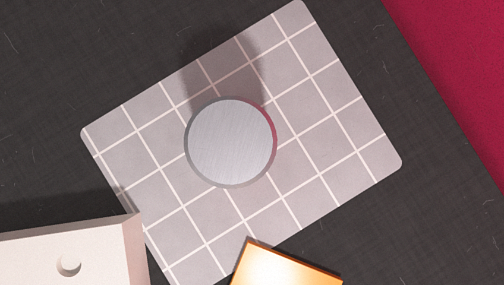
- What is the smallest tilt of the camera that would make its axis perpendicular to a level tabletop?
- 1°
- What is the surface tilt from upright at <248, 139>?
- 90°
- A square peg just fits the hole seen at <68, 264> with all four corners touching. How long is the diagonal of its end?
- 1 inch
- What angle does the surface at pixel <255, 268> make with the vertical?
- 90°
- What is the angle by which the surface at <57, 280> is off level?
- 0°
